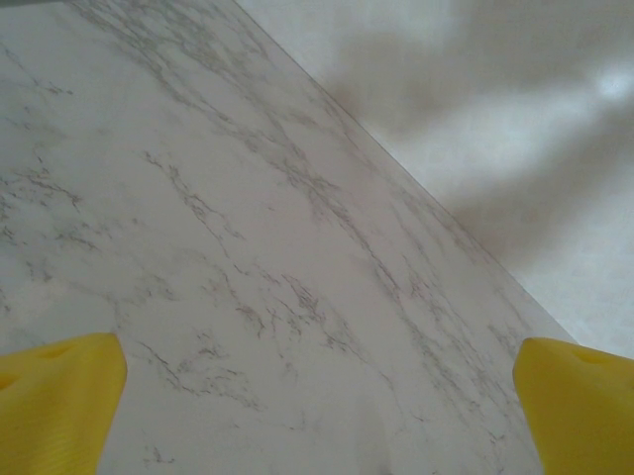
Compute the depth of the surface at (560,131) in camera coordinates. 19.3 inches.
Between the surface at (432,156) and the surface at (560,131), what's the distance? 6.3 inches.
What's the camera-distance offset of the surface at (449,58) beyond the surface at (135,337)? 10.5 inches.
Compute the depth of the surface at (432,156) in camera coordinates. 22.2 inches.
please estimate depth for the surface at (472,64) 18.9 inches.
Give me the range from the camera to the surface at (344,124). 21.1 inches.
